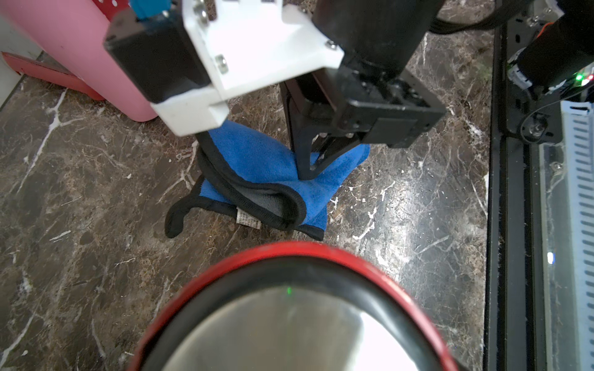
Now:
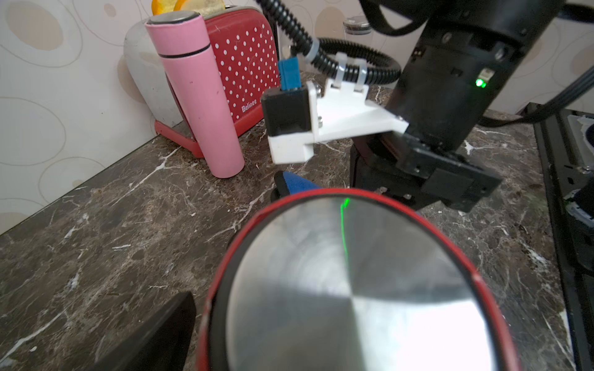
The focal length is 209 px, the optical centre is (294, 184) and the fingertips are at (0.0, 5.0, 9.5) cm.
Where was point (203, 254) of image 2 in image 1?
[159, 216]
